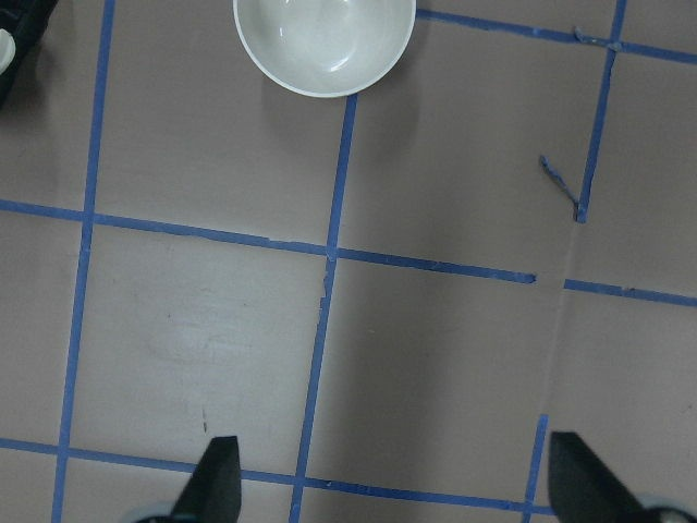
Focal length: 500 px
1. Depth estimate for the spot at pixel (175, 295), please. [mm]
501
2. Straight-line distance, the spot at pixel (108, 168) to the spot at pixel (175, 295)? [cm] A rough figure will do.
14
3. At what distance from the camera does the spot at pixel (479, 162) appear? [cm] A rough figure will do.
50
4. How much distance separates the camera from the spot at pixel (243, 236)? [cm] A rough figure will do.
50
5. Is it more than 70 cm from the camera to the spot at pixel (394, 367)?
no
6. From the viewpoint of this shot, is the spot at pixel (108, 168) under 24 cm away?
no
